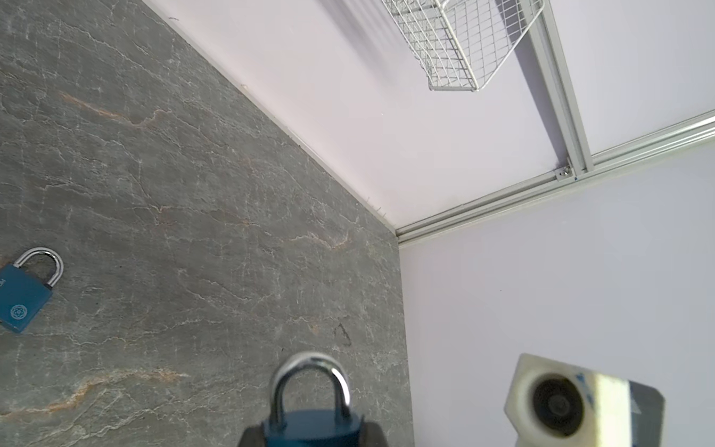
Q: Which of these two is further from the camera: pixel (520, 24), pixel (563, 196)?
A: Pixel (563, 196).
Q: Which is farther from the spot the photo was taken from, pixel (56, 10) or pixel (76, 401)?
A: Pixel (56, 10).
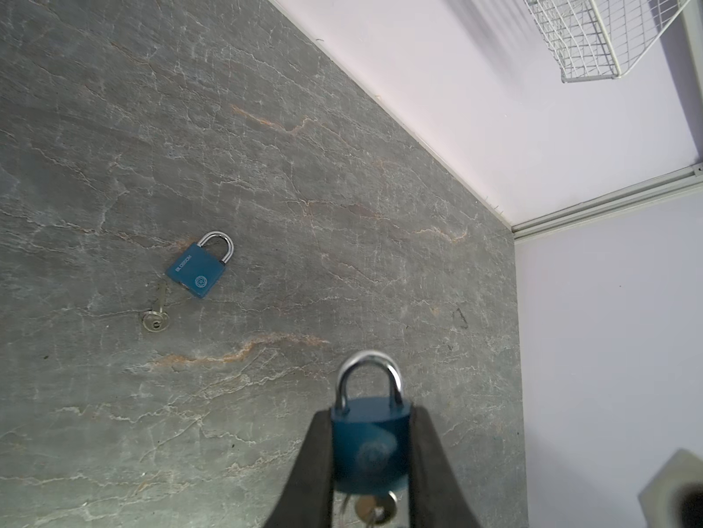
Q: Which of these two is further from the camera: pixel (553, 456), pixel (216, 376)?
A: Pixel (553, 456).
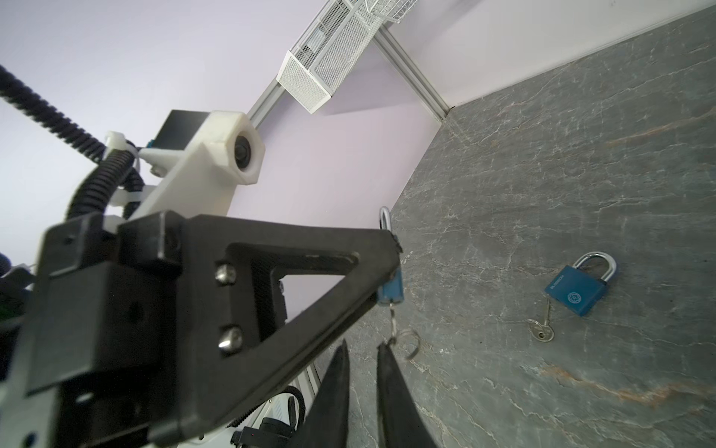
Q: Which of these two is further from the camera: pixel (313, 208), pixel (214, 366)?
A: Pixel (313, 208).
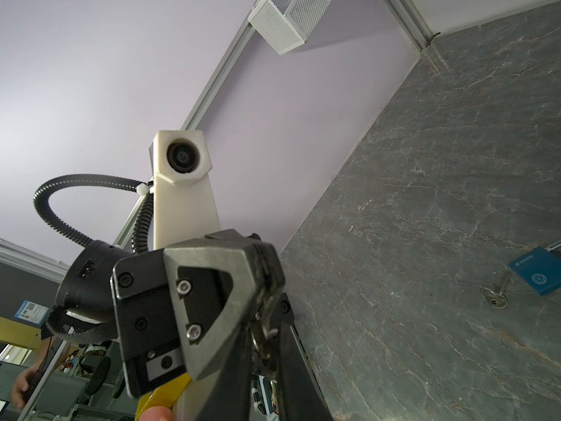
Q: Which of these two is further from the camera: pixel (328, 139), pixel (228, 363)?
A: Pixel (328, 139).
